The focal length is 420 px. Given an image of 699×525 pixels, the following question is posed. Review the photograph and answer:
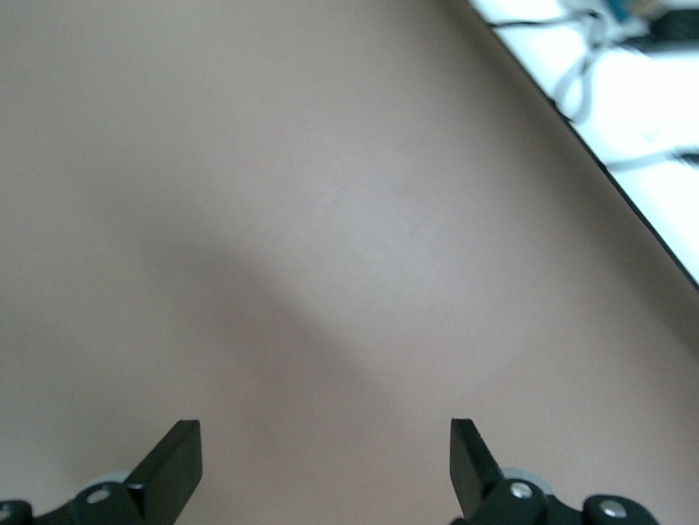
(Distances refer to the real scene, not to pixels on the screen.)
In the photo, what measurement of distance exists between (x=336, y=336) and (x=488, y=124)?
300mm

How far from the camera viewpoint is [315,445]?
0.498m

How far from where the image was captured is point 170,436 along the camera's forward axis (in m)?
0.172

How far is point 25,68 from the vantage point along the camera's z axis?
453 millimetres

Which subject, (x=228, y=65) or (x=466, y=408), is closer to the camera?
(x=228, y=65)

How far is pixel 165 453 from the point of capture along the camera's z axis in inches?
4.92

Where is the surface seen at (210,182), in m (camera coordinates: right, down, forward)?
(-0.160, -0.095, 0.472)

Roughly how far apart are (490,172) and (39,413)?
58.5 cm

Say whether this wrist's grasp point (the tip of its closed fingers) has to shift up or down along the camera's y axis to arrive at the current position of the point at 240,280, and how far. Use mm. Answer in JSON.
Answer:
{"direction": "up", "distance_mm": 47}

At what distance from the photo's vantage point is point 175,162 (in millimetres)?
469

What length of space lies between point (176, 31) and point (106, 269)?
274 mm

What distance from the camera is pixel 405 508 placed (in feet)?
1.672

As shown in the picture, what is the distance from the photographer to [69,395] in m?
0.478

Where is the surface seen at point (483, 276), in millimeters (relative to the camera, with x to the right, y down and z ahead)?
(153, 10, 497)

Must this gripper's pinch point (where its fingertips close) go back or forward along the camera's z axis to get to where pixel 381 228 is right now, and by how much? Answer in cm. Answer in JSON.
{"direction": "forward", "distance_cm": 32.2}

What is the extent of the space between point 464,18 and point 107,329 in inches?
21.11

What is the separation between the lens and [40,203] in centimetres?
46.3

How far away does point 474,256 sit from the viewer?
0.494m

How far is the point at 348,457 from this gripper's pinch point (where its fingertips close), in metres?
0.375

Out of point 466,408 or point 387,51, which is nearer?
point 387,51

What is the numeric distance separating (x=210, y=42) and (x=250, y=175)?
0.151 m

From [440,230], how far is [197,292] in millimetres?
287

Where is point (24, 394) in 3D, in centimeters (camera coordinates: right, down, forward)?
(-37.1, 14.3, 47.5)

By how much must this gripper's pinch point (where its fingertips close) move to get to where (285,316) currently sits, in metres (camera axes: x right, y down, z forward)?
(-0.067, -0.006, 0.322)
